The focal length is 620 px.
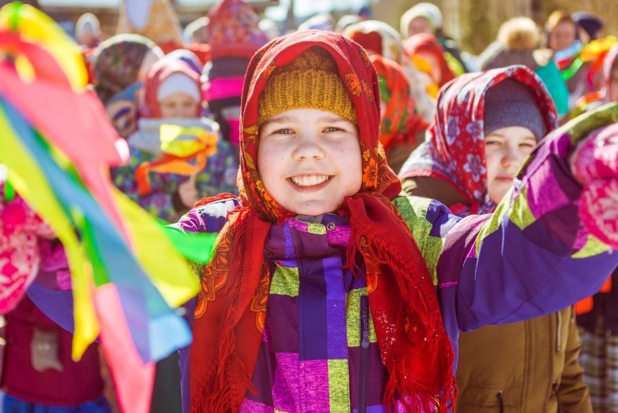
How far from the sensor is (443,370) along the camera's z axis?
1348mm

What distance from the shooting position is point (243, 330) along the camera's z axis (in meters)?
1.37

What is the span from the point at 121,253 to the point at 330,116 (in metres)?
0.78

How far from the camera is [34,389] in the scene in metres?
2.30

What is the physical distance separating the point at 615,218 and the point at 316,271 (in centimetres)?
67

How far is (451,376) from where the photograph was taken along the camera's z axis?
135cm

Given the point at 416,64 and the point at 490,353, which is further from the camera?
the point at 416,64

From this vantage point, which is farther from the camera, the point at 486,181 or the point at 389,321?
the point at 486,181

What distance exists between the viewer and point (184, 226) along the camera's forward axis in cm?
148

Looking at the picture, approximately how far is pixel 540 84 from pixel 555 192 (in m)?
1.19

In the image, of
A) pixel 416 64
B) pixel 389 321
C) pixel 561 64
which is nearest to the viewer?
pixel 389 321

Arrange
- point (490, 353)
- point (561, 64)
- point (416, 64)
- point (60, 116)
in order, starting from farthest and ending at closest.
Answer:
1. point (561, 64)
2. point (416, 64)
3. point (490, 353)
4. point (60, 116)

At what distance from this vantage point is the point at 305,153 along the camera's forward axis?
140 centimetres

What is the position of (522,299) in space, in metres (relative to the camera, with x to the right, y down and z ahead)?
(0.39, 0.17, 1.13)

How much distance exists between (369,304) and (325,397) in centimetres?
22

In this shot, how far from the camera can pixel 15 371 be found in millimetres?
2334

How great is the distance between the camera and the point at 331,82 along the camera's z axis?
4.79 feet

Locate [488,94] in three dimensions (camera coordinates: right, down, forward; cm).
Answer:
(60, -38, 208)

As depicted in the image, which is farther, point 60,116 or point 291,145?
point 291,145

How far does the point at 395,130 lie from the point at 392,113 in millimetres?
94

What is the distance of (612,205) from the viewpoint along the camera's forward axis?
88cm

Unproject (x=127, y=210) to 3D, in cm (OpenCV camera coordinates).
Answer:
(-25, 1, 85)

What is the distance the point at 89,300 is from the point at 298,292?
2.15ft
